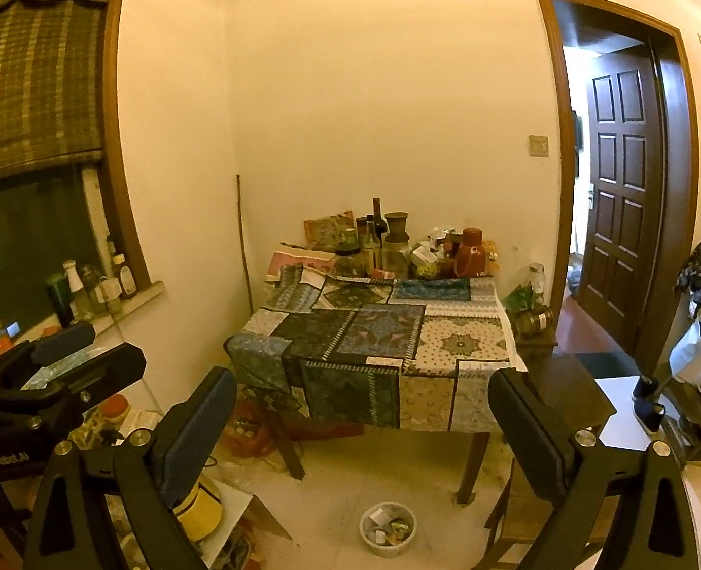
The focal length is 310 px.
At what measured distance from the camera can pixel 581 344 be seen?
156.3cm

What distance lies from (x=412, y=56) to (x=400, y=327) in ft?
3.394

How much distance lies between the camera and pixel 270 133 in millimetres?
1252

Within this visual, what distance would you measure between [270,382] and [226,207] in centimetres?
92.3

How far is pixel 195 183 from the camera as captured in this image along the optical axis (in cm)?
115.6

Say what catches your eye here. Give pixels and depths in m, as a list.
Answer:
- small bin (388, 529): 0.779 m
- table (369, 357): 0.713 m

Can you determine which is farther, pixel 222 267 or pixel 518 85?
pixel 222 267

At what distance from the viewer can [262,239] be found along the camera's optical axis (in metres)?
1.478

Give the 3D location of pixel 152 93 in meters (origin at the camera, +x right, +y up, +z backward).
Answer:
(-0.766, 0.730, -0.842)

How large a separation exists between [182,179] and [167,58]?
546mm

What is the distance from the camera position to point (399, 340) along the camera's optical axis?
754mm

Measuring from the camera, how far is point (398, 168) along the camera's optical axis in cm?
118.4

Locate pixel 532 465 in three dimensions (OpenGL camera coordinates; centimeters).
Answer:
(5.8, -5.9, -7.6)

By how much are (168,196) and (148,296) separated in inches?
15.64

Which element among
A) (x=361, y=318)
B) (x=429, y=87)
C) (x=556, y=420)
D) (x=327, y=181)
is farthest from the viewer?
(x=327, y=181)

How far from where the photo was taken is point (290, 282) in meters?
1.067

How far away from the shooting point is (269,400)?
826 millimetres

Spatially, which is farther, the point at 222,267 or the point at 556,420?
the point at 222,267
